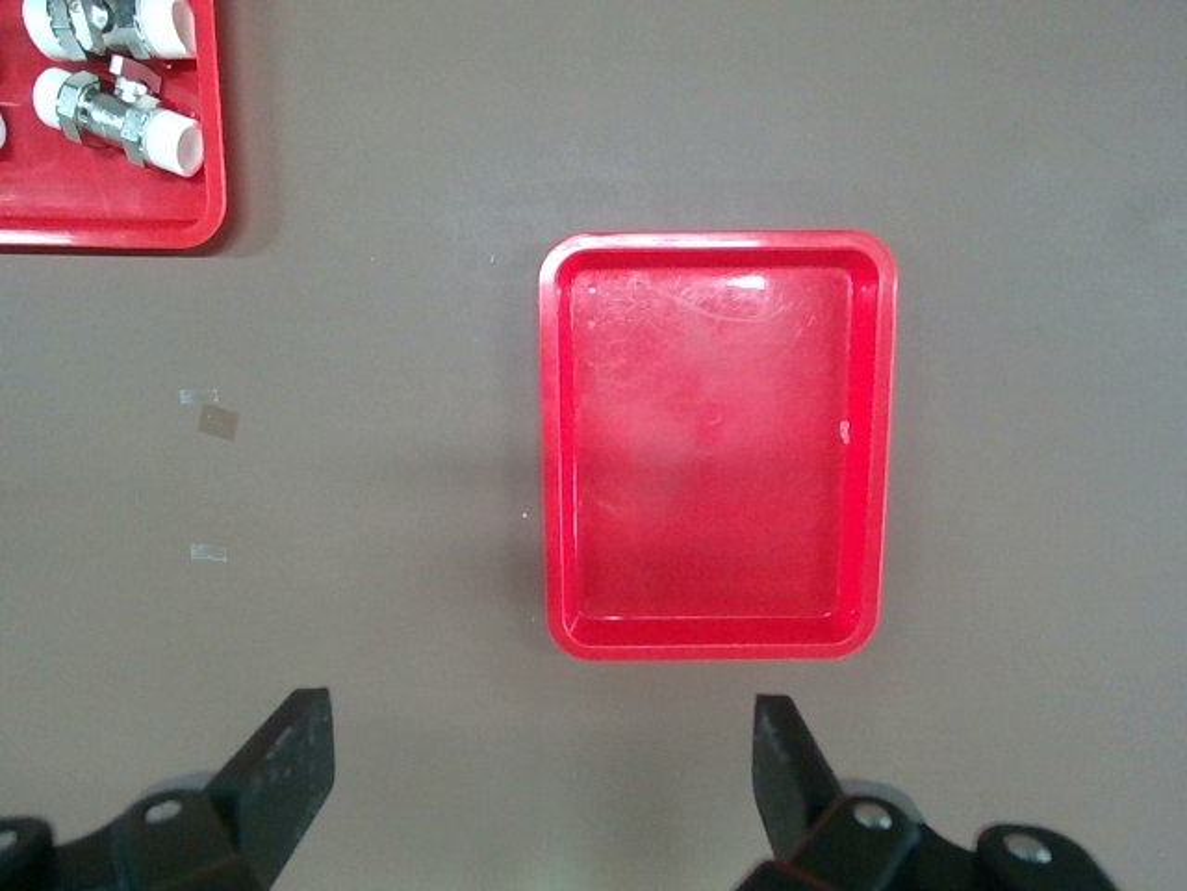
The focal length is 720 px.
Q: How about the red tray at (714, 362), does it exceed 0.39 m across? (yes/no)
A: no
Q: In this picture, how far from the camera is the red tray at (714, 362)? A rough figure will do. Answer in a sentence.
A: The z-distance from the camera to the red tray at (714, 362) is 0.56 m.
